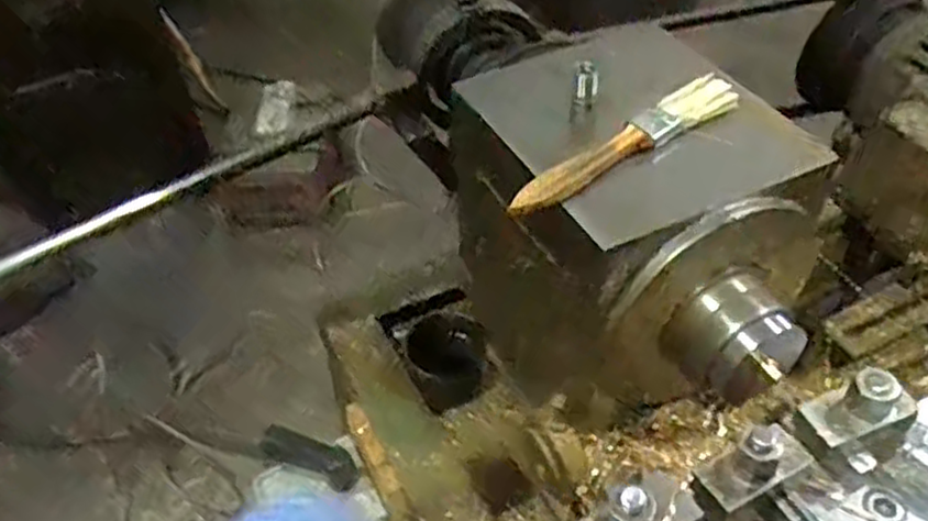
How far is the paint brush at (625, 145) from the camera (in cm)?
44.8
